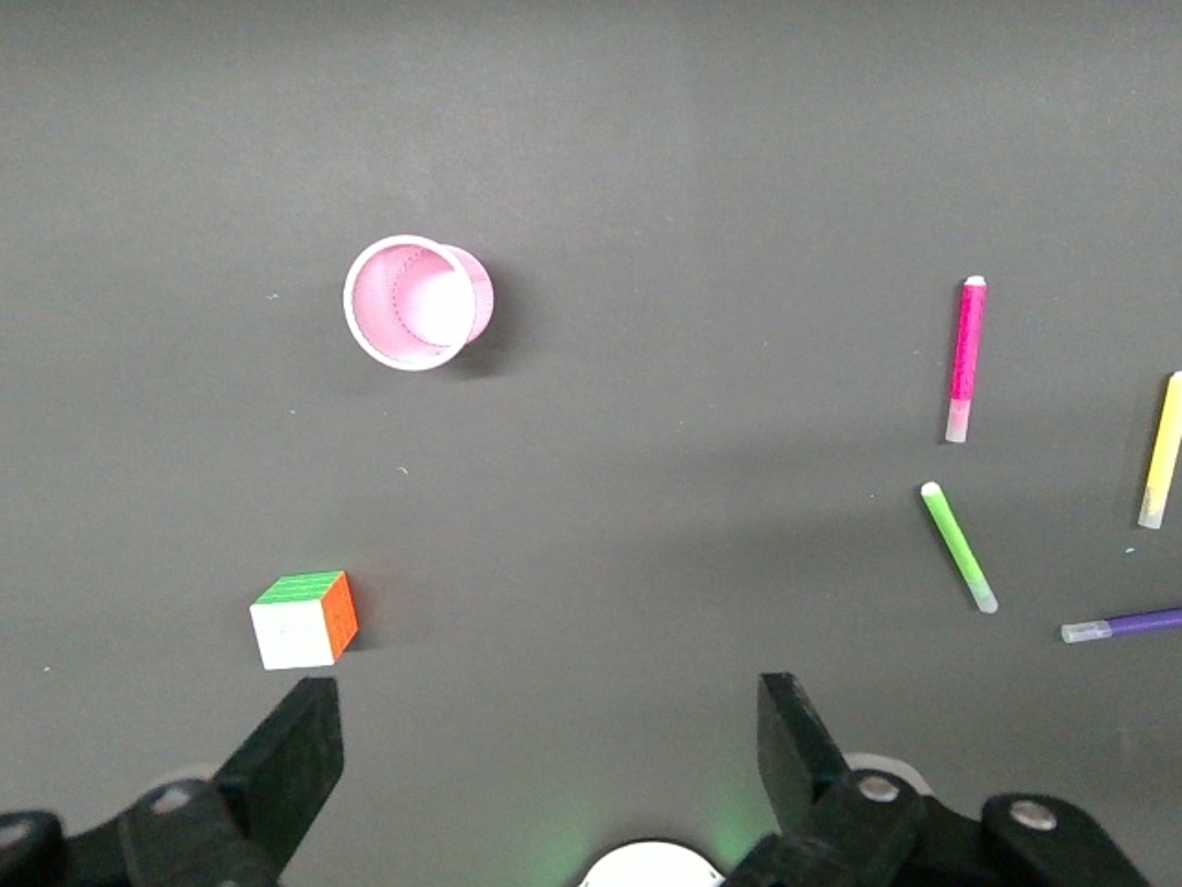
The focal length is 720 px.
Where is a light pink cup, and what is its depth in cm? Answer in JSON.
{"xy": [416, 291], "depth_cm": 57.0}
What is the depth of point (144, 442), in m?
0.616
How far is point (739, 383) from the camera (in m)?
0.588
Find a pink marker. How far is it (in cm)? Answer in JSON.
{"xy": [974, 287], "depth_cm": 55.7}
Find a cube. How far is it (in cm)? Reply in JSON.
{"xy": [305, 619], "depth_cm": 59.4}
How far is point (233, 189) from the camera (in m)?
0.561
